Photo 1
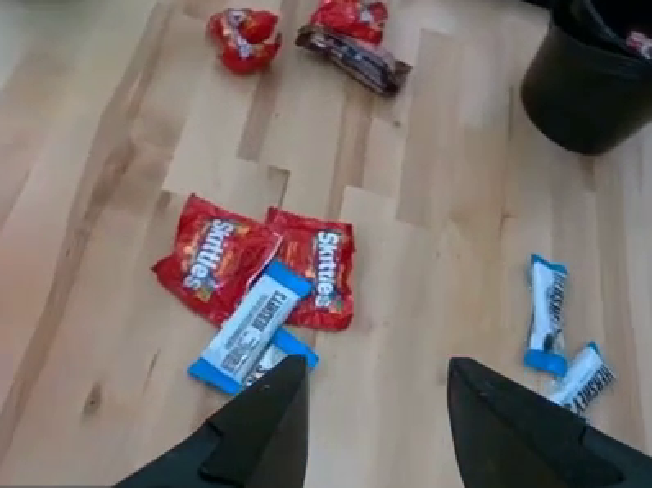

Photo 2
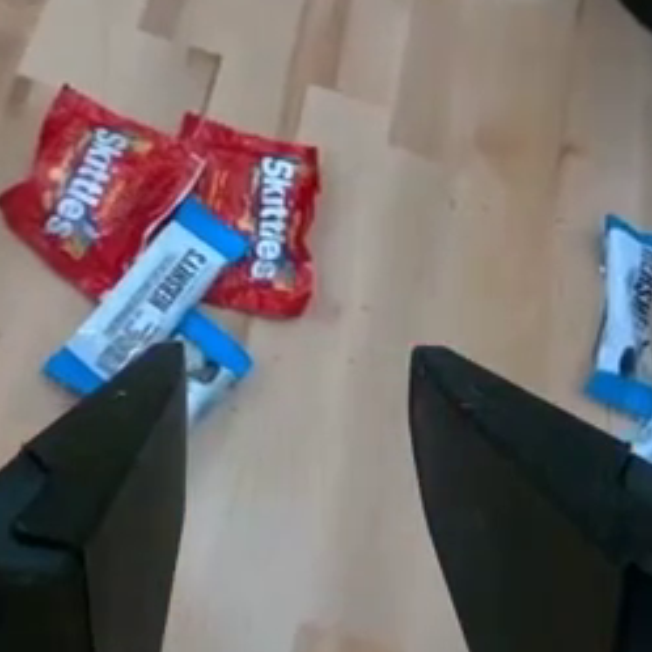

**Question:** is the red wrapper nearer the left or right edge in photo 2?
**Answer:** left

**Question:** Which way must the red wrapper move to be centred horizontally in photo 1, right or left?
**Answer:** right

